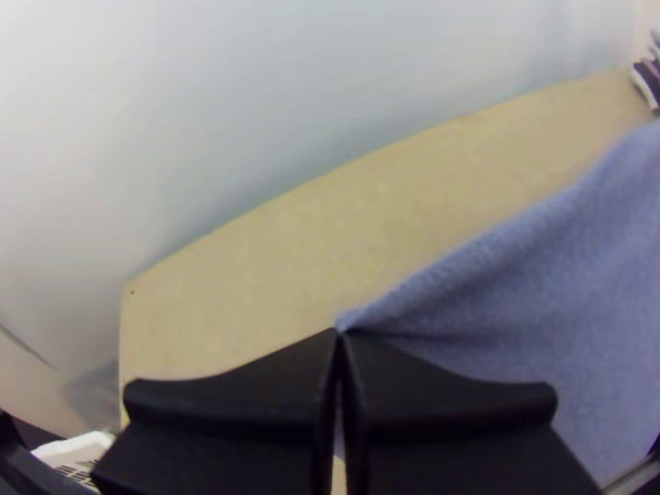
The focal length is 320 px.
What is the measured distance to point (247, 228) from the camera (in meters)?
0.410

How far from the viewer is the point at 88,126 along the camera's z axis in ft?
0.932

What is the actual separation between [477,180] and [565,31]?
1.642 ft

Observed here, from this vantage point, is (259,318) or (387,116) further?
(387,116)

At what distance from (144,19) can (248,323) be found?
362 mm

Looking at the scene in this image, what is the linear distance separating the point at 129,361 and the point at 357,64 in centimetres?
48.9

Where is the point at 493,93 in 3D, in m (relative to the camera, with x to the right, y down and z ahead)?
(0.292, -0.280, 0.465)

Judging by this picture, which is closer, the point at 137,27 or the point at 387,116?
the point at 137,27

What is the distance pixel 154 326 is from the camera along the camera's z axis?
1.163 feet

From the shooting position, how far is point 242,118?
36.7 centimetres

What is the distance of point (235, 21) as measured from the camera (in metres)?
0.281

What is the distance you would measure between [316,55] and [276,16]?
0.245 ft

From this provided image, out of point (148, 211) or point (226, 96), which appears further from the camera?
point (148, 211)

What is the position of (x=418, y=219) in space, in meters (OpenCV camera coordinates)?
(0.095, -0.030, 0.331)

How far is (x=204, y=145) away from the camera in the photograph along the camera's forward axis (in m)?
0.369

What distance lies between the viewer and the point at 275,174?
1.430ft

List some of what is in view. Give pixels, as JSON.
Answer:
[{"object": "shirt", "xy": [580, 302]}]

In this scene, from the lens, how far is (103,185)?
339 millimetres
